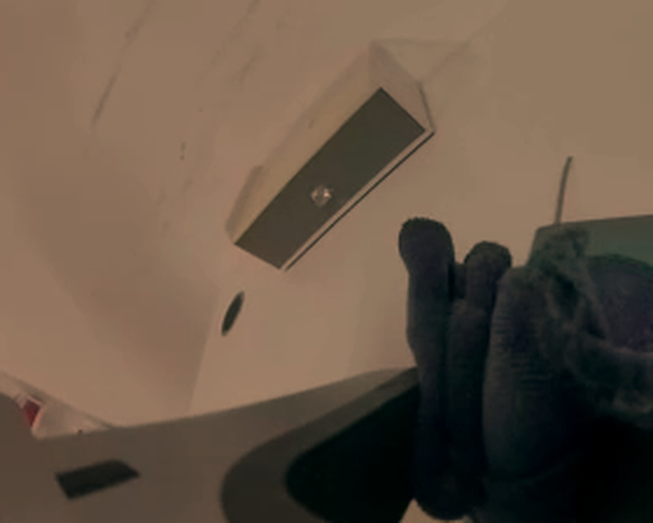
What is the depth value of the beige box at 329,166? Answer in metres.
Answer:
around 0.33 meters
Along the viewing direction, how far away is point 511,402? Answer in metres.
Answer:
around 0.07 meters
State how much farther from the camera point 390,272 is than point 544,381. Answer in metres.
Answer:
around 0.18 meters
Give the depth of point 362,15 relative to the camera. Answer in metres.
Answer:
around 0.32 meters
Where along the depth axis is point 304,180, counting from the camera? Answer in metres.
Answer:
around 0.34 meters
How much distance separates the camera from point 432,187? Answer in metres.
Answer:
around 0.25 meters
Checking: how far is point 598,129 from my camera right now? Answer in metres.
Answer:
around 0.14 meters
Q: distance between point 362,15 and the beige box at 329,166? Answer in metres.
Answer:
around 0.17 meters
